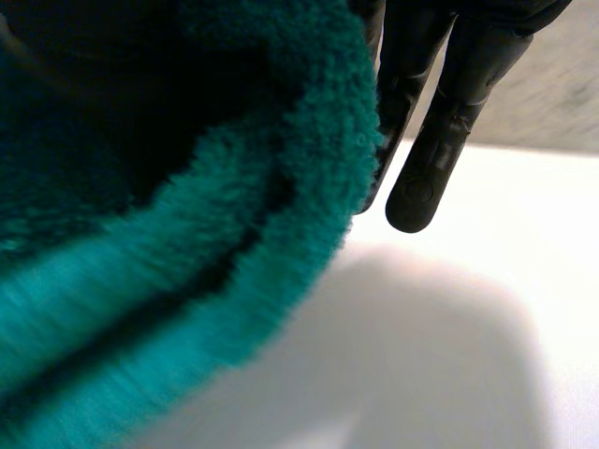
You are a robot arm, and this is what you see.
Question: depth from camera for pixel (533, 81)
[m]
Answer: Somewhere near 0.482 m.

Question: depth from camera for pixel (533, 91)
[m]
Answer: Somewhere near 0.485 m.

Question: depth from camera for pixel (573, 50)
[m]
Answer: Somewhere near 0.451 m.

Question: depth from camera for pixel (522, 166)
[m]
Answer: Somewhere near 0.409 m.

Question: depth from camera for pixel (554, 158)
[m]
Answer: Somewhere near 0.451 m.

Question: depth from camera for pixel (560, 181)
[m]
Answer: Somewhere near 0.343 m.

